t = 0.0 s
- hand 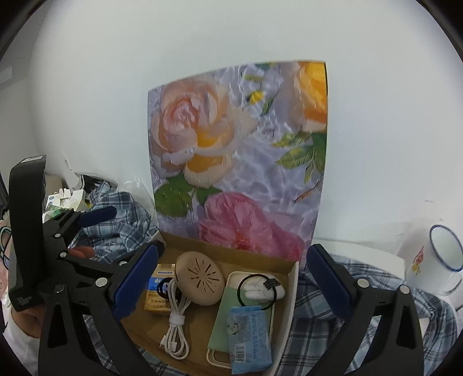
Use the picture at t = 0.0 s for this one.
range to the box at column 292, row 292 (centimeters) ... 18.4
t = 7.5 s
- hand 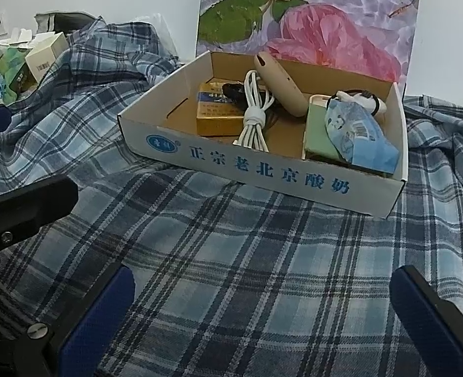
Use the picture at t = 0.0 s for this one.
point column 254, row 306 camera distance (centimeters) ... 18.0
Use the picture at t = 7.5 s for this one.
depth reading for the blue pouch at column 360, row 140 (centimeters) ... 20.6
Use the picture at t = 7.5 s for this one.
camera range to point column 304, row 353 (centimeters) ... 13.9
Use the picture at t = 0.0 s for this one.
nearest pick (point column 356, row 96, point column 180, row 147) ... point column 356, row 96
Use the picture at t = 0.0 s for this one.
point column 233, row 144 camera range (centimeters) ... 22.8
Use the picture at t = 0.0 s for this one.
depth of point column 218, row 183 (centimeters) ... 25.6
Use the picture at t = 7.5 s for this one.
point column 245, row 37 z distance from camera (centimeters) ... 37.5
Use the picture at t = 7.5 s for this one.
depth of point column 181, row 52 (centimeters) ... 50.9
